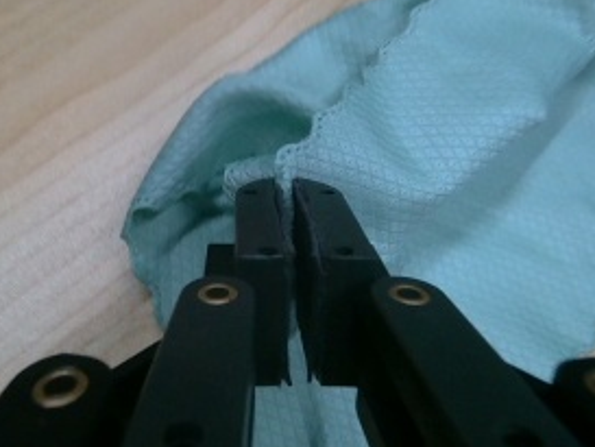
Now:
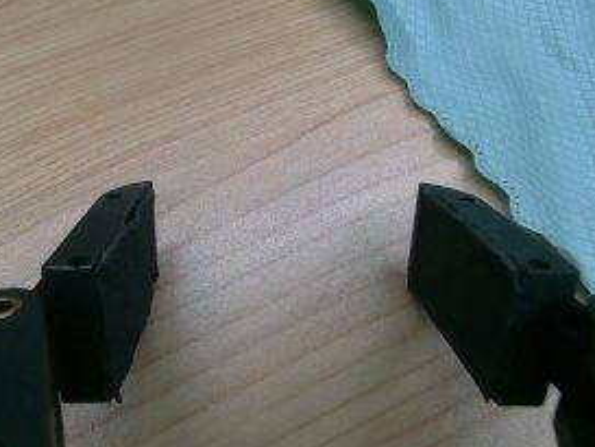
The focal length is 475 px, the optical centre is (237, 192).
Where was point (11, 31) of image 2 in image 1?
out of view
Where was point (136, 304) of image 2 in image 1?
on the gripper
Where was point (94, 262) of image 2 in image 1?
on the gripper
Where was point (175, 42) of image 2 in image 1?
out of view
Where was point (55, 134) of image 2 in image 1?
out of view
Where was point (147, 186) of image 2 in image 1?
on the gripper
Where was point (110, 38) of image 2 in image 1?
out of view
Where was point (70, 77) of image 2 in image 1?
out of view
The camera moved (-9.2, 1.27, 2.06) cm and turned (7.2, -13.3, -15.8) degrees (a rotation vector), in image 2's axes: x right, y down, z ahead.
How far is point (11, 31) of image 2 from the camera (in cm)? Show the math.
In image 1: out of view, so can't triangulate
Depth by eye: about 14.9 cm
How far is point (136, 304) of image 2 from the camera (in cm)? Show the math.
In image 1: it moves with the camera, so can't triangulate
Depth by eye: about 8.0 cm
